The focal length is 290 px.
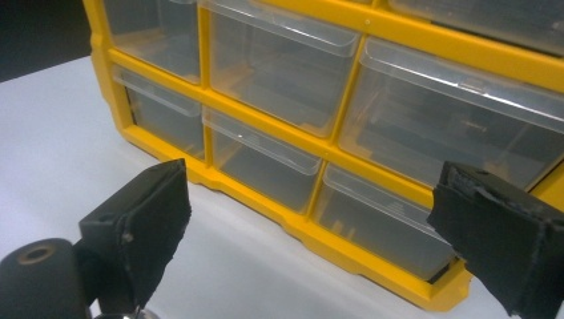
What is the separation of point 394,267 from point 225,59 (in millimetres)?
228

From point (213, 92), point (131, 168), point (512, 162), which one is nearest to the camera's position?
point (512, 162)

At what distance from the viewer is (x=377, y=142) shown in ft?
0.650

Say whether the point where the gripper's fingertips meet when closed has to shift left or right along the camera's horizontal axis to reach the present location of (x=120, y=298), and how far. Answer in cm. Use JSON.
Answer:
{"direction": "left", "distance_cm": 4.4}

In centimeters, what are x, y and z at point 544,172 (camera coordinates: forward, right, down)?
(15.6, 14.3, 0.7)

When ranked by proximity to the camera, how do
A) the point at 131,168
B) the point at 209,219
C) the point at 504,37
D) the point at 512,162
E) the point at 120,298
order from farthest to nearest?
1. the point at 131,168
2. the point at 209,219
3. the point at 512,162
4. the point at 504,37
5. the point at 120,298

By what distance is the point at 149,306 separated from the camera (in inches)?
9.03

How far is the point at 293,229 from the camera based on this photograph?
0.916 feet

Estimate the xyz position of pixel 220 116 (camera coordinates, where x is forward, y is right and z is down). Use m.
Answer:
(0.254, -0.054, -0.037)

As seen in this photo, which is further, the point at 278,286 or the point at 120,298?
the point at 278,286

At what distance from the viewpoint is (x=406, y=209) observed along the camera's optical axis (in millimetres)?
205

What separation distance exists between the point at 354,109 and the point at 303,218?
5.05 inches

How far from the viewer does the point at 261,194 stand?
0.976 ft

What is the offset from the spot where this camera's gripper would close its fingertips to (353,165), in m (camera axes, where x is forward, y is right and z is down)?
(0.099, 0.043, -0.002)

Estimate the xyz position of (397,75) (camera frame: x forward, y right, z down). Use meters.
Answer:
(0.157, 0.063, -0.046)

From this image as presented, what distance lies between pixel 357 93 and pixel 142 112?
249mm

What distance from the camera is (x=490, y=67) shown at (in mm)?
138

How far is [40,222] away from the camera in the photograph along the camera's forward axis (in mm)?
269

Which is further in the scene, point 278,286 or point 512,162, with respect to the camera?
point 278,286

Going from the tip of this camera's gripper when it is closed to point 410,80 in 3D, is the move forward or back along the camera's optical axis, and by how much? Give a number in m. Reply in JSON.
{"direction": "forward", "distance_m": 0.043}

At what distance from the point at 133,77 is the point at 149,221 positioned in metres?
0.265

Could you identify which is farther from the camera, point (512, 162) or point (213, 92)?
point (213, 92)

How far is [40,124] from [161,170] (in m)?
0.397

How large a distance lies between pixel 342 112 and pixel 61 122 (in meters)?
0.372

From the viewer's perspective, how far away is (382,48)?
159mm

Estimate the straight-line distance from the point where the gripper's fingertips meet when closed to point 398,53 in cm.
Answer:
9.4

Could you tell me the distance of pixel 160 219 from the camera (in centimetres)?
7.3
